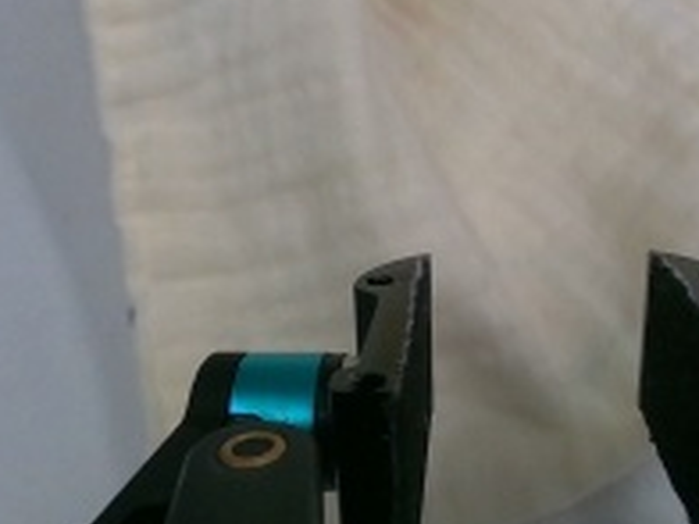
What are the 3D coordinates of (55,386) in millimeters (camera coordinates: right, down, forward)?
(-50, 22, 141)

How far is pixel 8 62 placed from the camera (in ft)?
0.609

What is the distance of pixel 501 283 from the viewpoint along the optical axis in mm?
129

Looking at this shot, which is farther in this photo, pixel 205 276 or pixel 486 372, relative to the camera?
pixel 205 276

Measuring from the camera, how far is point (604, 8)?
154 mm

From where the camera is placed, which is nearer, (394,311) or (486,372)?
(394,311)

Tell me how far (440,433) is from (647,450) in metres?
0.032

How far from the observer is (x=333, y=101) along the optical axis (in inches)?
6.17

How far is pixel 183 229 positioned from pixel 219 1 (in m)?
0.058

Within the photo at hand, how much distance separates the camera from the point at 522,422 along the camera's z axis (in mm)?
117

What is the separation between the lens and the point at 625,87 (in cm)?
14.3

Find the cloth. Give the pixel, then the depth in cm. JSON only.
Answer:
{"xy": [561, 80], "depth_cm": 14.7}

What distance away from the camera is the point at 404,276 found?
0.091m

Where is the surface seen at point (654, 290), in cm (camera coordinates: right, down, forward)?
(3.7, 0.3, 9.1)

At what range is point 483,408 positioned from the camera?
0.393 ft

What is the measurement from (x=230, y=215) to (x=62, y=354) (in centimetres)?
3.8

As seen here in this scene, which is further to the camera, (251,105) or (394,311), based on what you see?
(251,105)

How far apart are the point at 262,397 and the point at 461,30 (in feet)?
0.347
